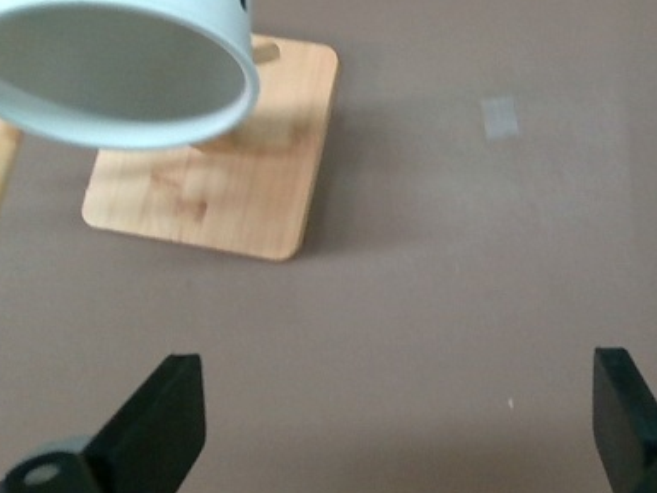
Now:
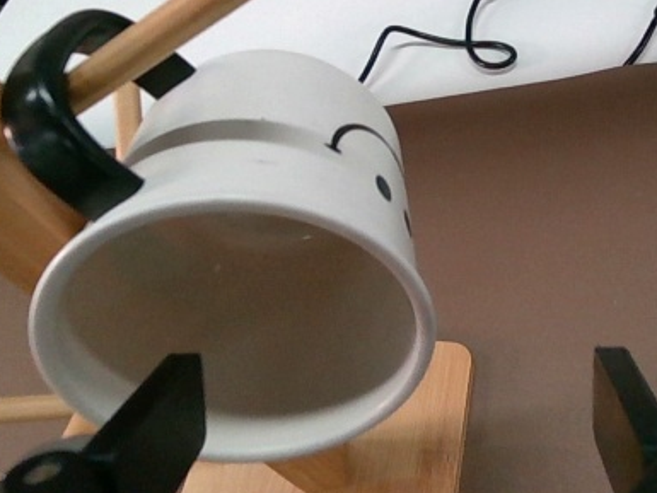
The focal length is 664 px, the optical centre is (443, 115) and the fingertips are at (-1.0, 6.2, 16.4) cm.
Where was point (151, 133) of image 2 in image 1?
out of view
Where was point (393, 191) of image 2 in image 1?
out of view
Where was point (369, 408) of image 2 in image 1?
[218, 120]
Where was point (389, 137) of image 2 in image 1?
out of view
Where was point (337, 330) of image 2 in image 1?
[197, 65]
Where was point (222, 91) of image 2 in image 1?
out of view
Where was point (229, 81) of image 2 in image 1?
out of view
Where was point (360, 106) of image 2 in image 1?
out of view
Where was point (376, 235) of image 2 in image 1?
[208, 23]
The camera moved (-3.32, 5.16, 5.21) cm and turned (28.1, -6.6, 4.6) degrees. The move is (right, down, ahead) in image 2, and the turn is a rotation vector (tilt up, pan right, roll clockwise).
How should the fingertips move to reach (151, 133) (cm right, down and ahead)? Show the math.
Same point in image 1: out of view, so can't triangulate
Estimated depth ≈ 17.5 cm
Right of the camera = (x - centre x) * depth / focal length = (151 - 443) * 17.5 / 664 = -7.7 cm
Down from the camera = (y - centre y) * depth / focal length = (133 - 115) * 17.5 / 664 = 0.5 cm
From the fingertips = (right, down, depth) - fingertips = (-7.7, 0.5, 17.5) - (-1.0, 6.2, 16.4) = (-6.7, -5.7, 1.1) cm
Between the fingers? no
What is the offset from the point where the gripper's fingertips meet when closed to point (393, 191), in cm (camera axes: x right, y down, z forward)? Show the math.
Same point in image 1: out of view, so can't triangulate
Estimated depth ≈ 18.2 cm
Right of the camera = (x - centre x) * depth / focal length = (393 - 443) * 18.2 / 664 = -1.4 cm
Down from the camera = (y - centre y) * depth / focal length = (191 - 115) * 18.2 / 664 = 2.1 cm
From the fingertips = (right, down, depth) - fingertips = (-1.4, 2.1, 18.2) - (-1.0, 6.2, 16.4) = (-0.4, -4.1, 1.8) cm
Between the fingers? no
